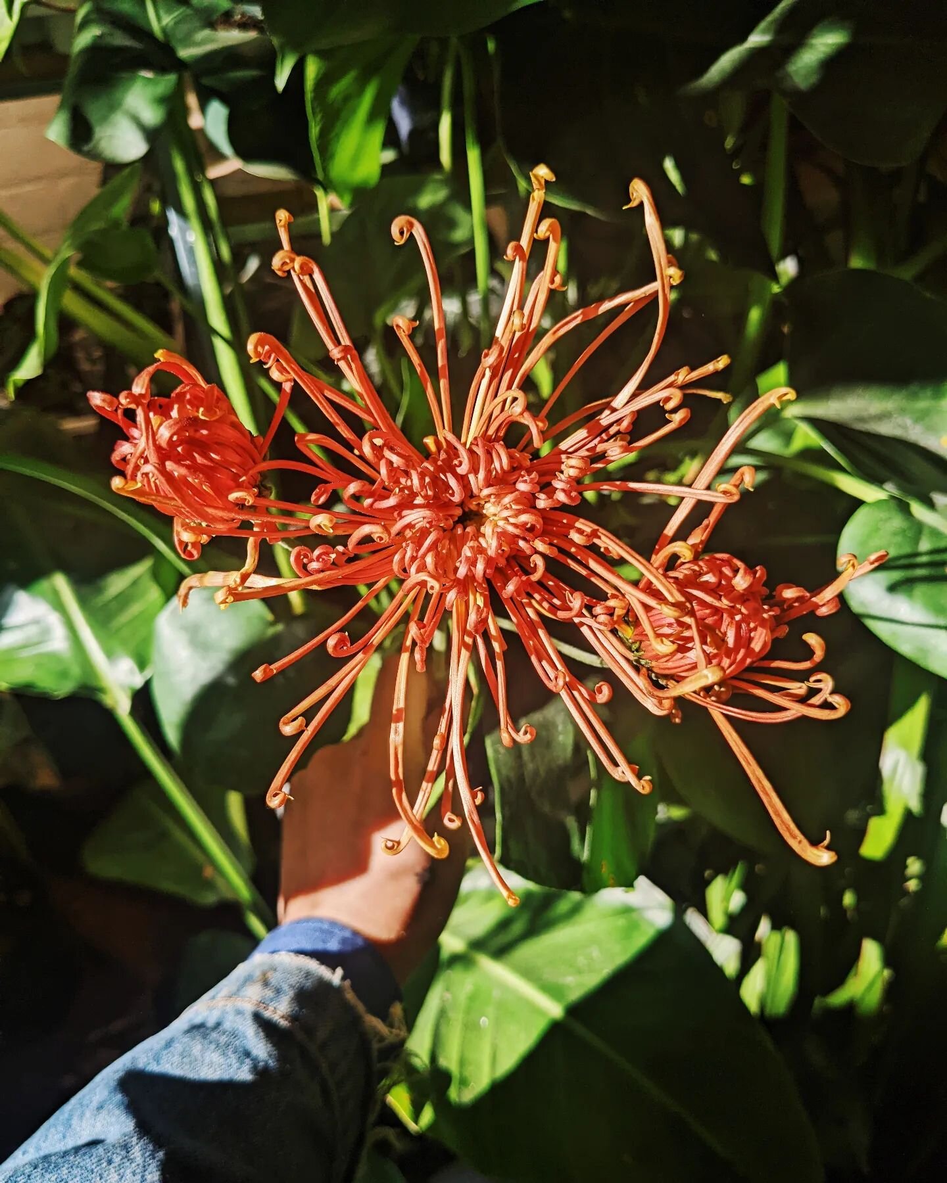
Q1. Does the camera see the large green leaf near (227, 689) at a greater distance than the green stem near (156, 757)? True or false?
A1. False

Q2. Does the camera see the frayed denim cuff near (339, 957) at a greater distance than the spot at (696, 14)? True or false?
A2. True

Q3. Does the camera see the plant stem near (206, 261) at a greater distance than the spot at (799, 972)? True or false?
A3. False

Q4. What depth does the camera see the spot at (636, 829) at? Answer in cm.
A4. Roughly 45.6 centimeters from the viewpoint.

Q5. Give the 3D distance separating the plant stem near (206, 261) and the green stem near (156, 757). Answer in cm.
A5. About 27.8 centimeters, straight-line.

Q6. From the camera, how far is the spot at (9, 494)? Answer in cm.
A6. The spot at (9, 494) sits about 48.3 centimeters away.

